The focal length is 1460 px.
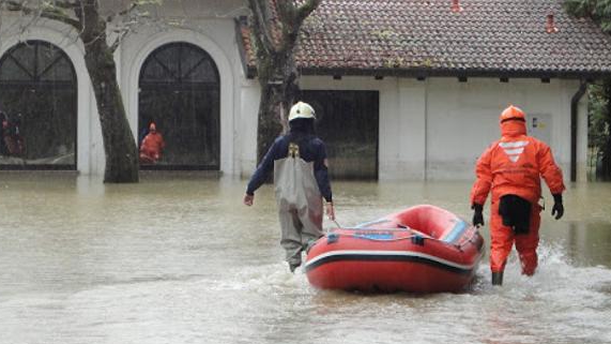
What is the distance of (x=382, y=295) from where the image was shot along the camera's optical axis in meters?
13.0

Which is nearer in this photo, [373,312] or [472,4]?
[373,312]

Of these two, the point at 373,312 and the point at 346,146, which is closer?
the point at 373,312

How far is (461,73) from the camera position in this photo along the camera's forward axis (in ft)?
113

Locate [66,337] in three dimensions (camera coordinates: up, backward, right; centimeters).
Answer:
(-122, -1079, -176)

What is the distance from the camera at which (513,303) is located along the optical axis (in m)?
12.6

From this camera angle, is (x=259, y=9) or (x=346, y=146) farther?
(x=346, y=146)

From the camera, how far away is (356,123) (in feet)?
117

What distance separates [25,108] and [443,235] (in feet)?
75.2

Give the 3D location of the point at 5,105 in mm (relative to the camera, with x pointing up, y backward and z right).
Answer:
(1611, -35435, -7278)

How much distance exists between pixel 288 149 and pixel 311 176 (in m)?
0.35

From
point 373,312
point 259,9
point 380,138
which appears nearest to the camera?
point 373,312

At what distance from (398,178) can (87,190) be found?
9115 mm

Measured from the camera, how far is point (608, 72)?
35.0m

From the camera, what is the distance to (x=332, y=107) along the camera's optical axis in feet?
116

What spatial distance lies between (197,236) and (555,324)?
27.9 ft

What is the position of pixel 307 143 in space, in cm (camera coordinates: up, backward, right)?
(28, -1418, 2)

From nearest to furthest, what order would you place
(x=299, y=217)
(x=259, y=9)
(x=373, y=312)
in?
1. (x=373, y=312)
2. (x=299, y=217)
3. (x=259, y=9)

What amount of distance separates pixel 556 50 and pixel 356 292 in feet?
77.2

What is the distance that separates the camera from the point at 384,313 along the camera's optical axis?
39.4 feet

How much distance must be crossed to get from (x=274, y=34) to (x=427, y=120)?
5.07 meters

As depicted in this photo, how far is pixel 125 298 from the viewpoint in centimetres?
1303

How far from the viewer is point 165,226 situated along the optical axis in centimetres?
2079
